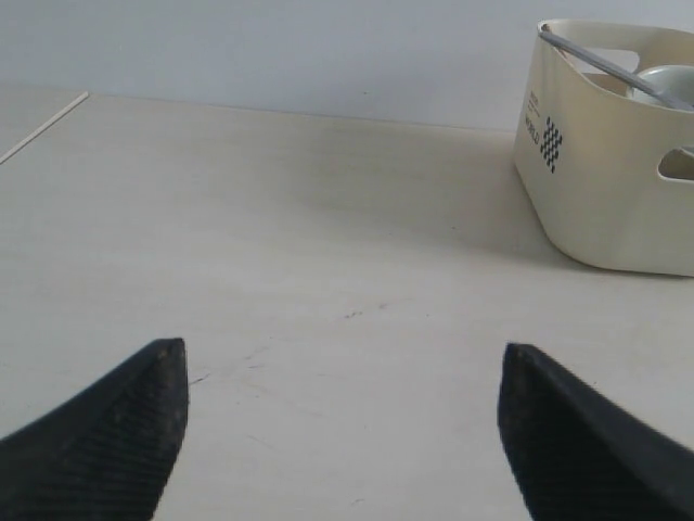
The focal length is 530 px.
Compared with the fingertips, the bin located at (x=607, y=185) sits off to the side by 19 cm right.
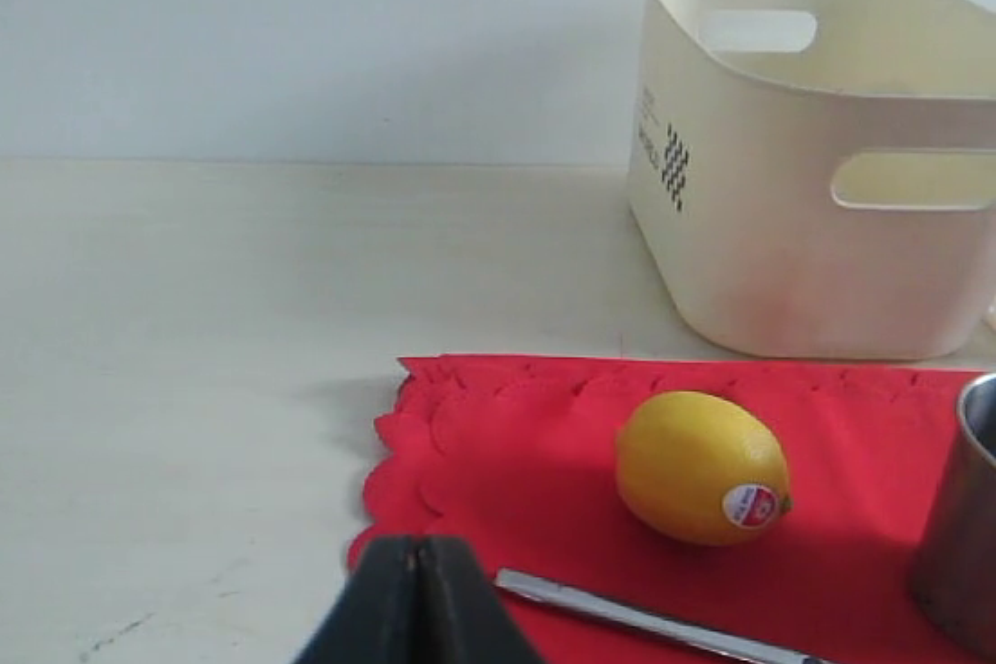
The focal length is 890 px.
Compared with the fingertips, the knife located at (x=744, y=648) sits off to the side by 11 cm right.
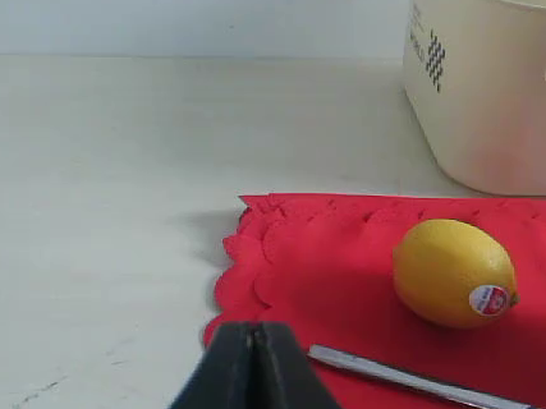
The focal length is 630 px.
Compared with the fingertips, the knife located at (x=485, y=403) sits off to the side by 11 cm right.
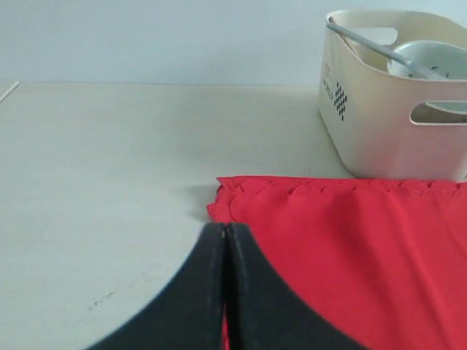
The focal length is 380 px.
Compared with the fingertips, the bin located at (x=381, y=129) sits off to the side by 17 cm right.
